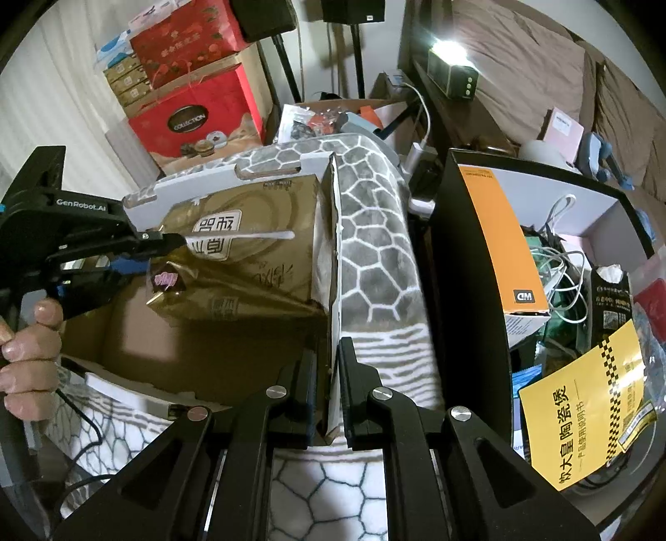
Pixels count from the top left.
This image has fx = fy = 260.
- Tell me which of point x=502, y=254 and point x=356, y=169 is more distant from the lens. Answer in a sentence.
- Point x=356, y=169 is more distant.
- What's the distance from my viewpoint to point x=205, y=132? Tell me briefly.
- About 530mm.
- Find the real distance, not the image one, between point x=502, y=254 and point x=165, y=233. Tell me briefly.
- 240mm
- Checking: how far is point x=111, y=296 from my camera right now? Tell me briefly.
- Depth: 160mm.
- How far off is point x=165, y=233 from whoever took this picture? Answer in a sentence.
- Its depth is about 171mm.
- What's the distance to point x=451, y=418 from the camera position? Tell me briefly.
- Maybe 62mm.
